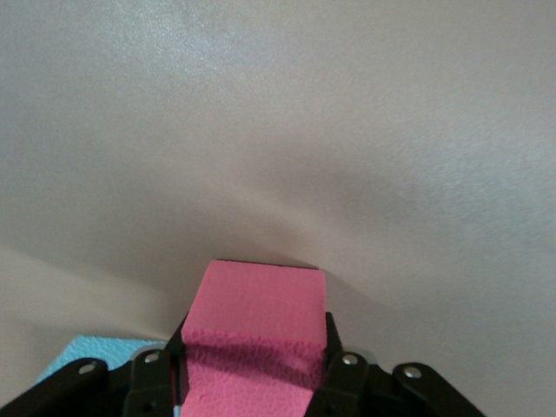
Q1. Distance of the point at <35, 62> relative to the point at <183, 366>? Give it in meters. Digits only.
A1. 0.152

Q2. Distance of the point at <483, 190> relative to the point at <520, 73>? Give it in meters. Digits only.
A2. 0.053

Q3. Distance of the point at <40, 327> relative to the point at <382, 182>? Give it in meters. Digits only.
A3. 0.214

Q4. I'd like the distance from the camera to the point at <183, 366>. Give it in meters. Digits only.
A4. 0.127

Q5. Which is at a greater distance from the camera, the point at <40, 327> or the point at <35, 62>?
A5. point at <40, 327>

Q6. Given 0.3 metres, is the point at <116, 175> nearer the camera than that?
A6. Yes.

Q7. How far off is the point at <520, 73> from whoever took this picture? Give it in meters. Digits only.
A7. 0.146

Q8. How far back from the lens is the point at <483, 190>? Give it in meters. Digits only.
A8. 0.162

